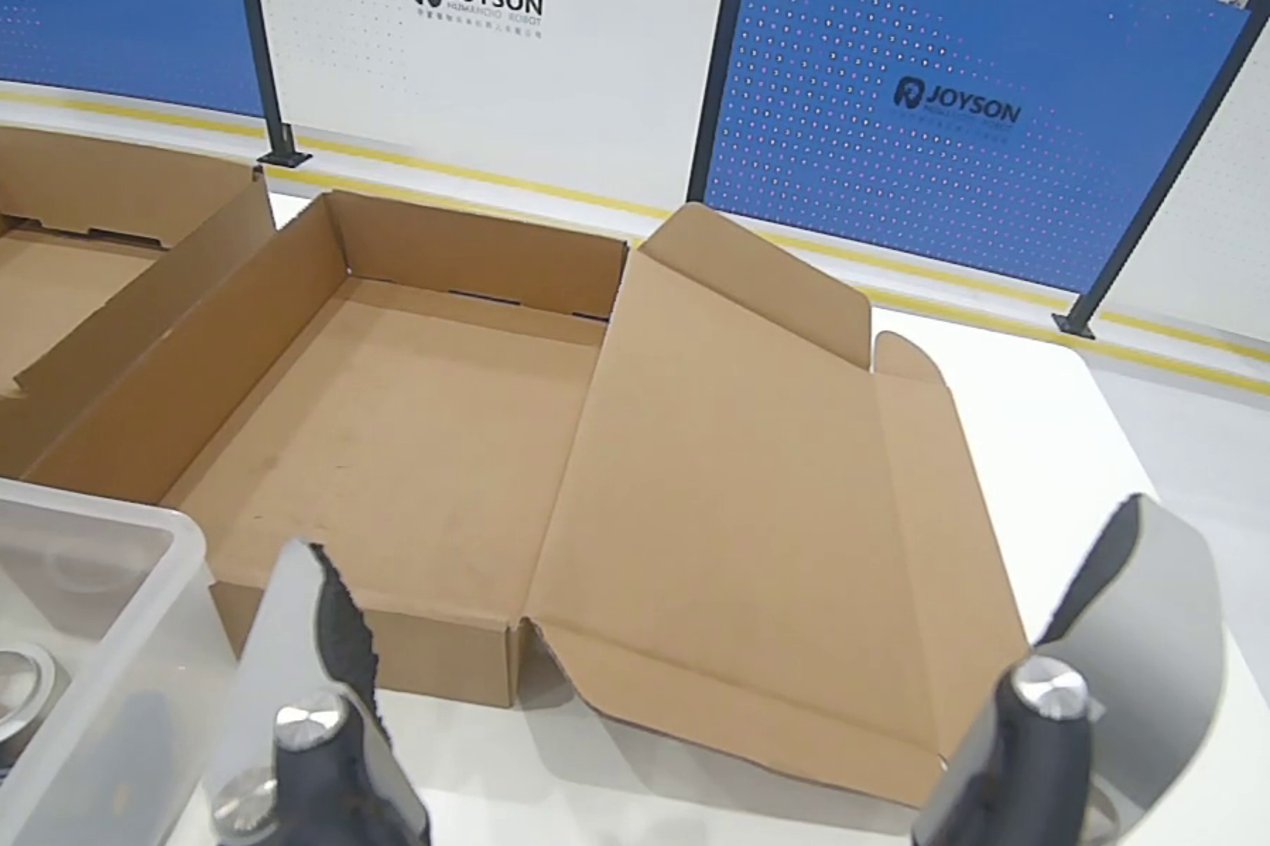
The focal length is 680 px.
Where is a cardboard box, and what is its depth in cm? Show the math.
Location: (735, 516)
Edge pixels: (69, 340), (995, 547)
Apparent span = sqrt((995 - 69)^2 + (547 - 340)^2) = 949 px
True span ≈ 52.7 cm
Depth = focal length * true span / apparent span = 680 * 52.7 / 949 = 37.8 cm
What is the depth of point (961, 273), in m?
2.493
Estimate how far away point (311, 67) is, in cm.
221.5
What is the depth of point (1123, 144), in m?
2.050
